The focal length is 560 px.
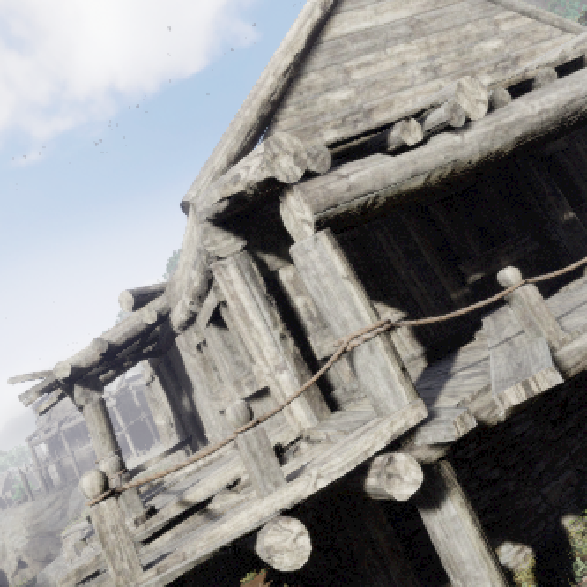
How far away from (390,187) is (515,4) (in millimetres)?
6665

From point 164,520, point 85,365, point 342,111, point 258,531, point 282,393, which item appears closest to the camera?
point 258,531

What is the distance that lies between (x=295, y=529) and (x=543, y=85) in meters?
5.49

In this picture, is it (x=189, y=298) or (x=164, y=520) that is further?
(x=189, y=298)

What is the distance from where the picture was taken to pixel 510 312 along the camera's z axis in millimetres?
6738

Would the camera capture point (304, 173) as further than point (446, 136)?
No

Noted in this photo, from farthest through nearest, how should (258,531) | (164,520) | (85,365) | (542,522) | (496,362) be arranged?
(85,365) → (542,522) → (164,520) → (496,362) → (258,531)

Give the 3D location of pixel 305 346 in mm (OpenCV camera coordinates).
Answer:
(146, 673, 6892)

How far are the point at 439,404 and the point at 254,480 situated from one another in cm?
176

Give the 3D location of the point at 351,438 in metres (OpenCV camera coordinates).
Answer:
(0.46, 1.16, 4.40)

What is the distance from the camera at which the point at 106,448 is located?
10136 millimetres

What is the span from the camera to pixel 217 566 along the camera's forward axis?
1199cm

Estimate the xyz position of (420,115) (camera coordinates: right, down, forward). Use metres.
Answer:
(1.35, -1.87, 6.26)

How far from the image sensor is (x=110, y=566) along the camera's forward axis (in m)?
3.55

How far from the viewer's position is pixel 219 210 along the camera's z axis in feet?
20.7

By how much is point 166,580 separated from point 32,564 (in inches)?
1895

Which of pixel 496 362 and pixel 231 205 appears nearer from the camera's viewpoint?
pixel 496 362

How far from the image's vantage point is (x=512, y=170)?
334 inches

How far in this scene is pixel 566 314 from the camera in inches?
234

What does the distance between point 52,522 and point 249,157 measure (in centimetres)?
4722

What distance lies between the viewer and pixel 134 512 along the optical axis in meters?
5.72

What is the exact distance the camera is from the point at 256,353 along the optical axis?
6.51 meters

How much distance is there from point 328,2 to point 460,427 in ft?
22.9
